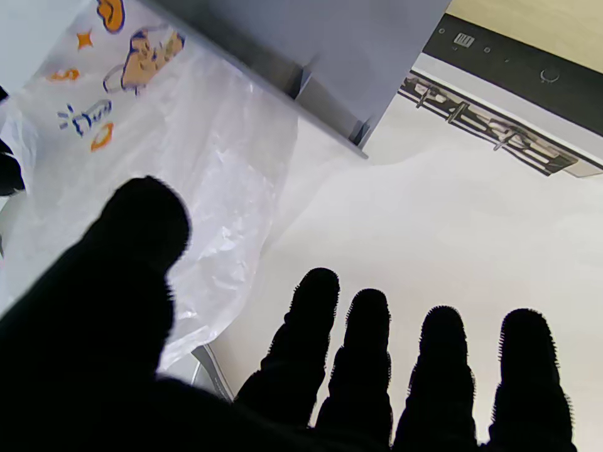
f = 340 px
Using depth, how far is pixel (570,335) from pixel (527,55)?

39.2 cm

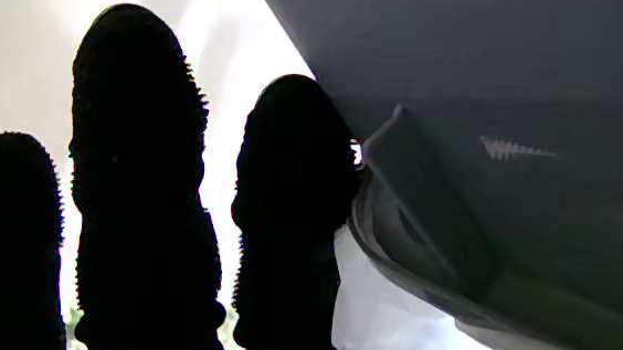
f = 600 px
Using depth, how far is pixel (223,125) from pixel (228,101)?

1.1 cm

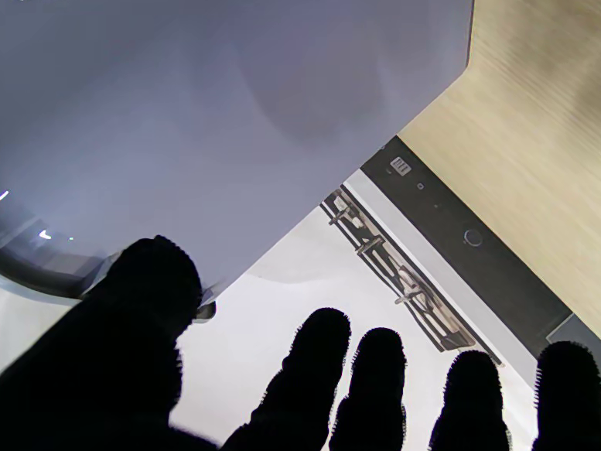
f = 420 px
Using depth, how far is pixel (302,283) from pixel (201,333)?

14.3 cm

